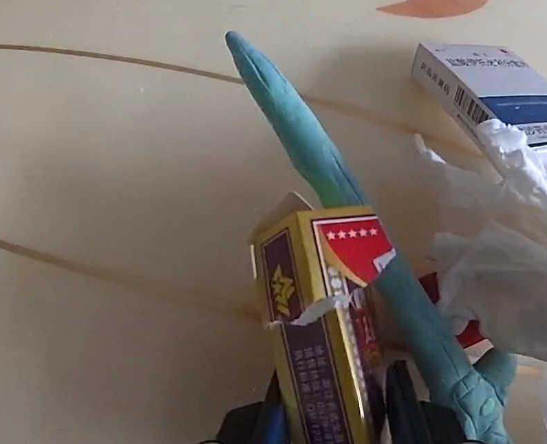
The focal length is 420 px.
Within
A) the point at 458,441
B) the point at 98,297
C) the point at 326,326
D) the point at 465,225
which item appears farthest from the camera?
the point at 98,297

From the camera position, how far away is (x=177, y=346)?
5.87 inches

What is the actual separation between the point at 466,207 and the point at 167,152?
11.9cm

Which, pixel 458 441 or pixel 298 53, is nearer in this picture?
pixel 458 441

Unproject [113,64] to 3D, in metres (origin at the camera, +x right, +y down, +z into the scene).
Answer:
(-0.080, -0.078, 0.188)

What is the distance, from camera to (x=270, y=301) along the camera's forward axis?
103 millimetres

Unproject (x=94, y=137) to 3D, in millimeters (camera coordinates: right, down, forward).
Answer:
(-80, -39, 174)

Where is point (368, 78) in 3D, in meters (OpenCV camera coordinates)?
(0.045, -0.072, 0.199)

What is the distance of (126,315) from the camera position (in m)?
0.151

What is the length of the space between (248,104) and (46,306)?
12.1 cm

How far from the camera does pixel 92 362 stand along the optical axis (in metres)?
0.144

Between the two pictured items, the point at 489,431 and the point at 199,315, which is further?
the point at 199,315

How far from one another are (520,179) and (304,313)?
7.0 cm

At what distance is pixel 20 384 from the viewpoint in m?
0.137

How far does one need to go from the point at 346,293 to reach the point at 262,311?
2.2 cm

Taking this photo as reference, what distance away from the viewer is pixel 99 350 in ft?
0.477

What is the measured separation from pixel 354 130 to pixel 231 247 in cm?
7.7

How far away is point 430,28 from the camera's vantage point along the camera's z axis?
219 millimetres

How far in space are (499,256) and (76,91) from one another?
190 mm

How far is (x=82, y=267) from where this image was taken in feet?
0.509

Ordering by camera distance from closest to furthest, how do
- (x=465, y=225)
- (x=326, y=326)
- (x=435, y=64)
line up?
(x=326, y=326)
(x=465, y=225)
(x=435, y=64)

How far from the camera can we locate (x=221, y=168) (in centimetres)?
17.4

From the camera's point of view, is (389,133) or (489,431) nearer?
(489,431)
